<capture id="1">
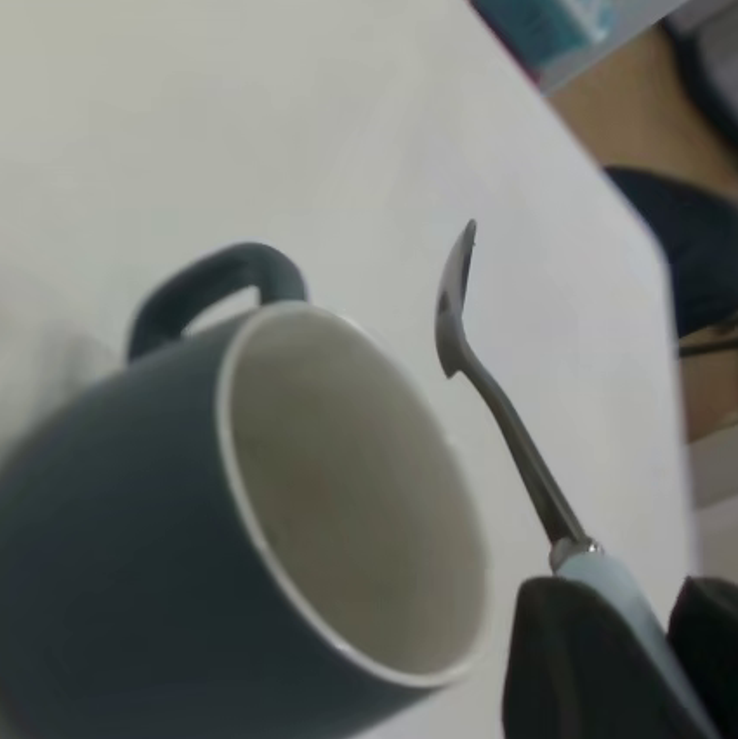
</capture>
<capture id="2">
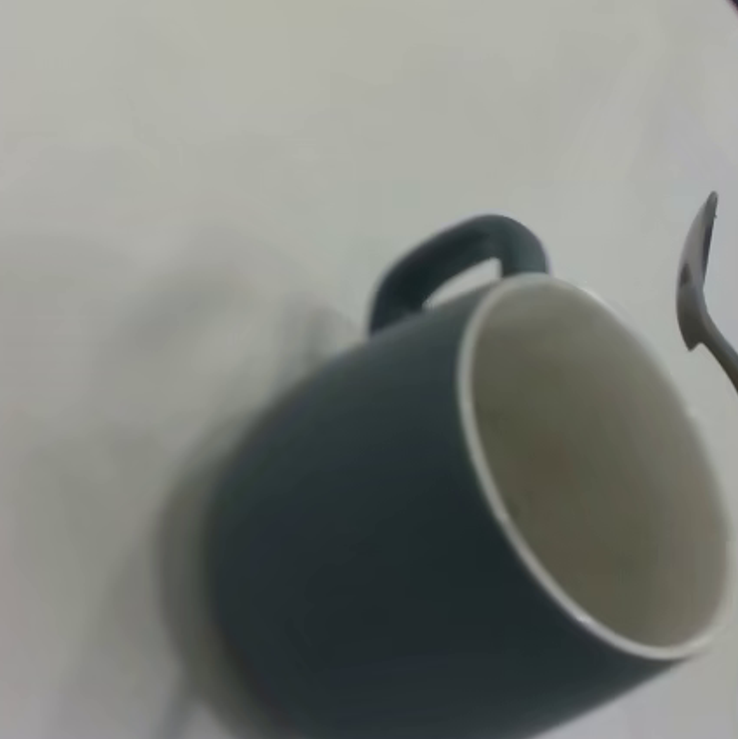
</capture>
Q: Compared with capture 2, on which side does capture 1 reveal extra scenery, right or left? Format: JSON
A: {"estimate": "right"}
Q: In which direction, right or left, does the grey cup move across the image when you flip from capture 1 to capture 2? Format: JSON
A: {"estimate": "right"}
